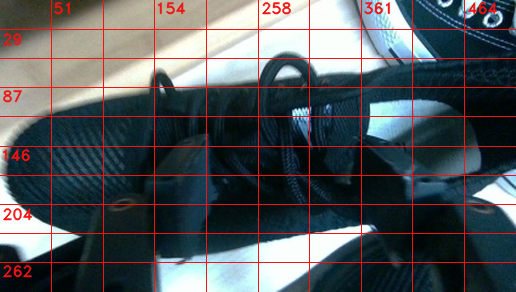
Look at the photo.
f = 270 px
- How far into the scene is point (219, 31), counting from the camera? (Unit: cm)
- Approximately 20.3 cm.
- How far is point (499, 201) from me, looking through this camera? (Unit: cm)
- Approximately 20.1 cm.
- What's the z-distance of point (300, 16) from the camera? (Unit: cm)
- Approximately 21.5 cm.
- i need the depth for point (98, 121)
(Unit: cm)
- Approximately 13.7 cm.
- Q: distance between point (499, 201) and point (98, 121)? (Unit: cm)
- Approximately 28.1 cm.
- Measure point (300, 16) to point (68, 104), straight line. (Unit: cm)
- Approximately 18.6 cm.
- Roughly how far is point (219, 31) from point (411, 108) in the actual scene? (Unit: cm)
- Approximately 15.9 cm.
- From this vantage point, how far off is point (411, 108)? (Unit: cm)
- Approximately 20.1 cm.
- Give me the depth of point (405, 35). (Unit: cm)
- Approximately 19.5 cm.
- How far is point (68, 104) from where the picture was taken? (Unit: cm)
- Approximately 18.2 cm.
